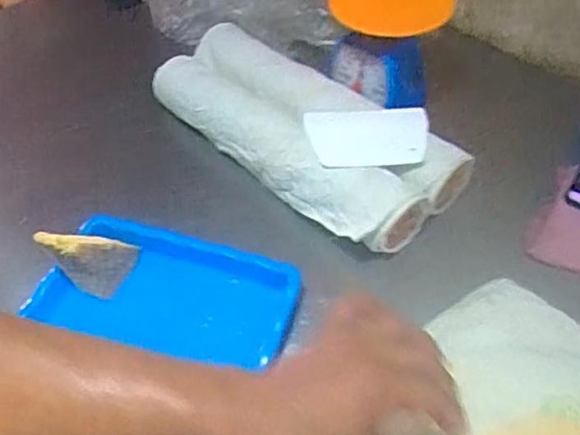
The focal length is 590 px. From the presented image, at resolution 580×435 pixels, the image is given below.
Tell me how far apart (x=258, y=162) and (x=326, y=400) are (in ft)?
1.540

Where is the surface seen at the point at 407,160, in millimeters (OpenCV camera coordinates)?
(137, -67, 688)

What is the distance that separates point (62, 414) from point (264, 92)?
0.569 meters

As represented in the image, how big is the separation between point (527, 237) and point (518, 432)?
234mm

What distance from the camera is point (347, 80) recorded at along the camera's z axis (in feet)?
2.643

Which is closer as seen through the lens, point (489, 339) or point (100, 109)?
point (489, 339)

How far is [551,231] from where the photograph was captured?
27.37 inches

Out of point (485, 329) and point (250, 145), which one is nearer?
point (485, 329)

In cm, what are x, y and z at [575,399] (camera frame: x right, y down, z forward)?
(27.5, 17.5, 56.8)

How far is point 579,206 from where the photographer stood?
2.299ft

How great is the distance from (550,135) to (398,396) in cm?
58.1

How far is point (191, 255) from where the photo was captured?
2.386ft

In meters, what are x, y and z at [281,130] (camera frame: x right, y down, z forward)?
(-0.011, -0.114, 0.768)

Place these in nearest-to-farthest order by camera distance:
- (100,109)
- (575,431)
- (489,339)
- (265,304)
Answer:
(575,431), (489,339), (265,304), (100,109)

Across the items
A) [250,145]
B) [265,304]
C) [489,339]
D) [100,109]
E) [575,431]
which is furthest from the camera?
[100,109]

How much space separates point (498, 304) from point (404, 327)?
11.21 inches

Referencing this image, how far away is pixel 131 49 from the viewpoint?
1.099 metres

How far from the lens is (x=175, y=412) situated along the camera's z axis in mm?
355

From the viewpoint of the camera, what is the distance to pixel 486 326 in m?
0.625

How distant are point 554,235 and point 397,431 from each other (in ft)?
1.435

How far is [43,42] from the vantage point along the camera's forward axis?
1.139 m

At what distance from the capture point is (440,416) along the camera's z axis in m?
0.359

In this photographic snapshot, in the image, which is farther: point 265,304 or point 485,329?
point 265,304
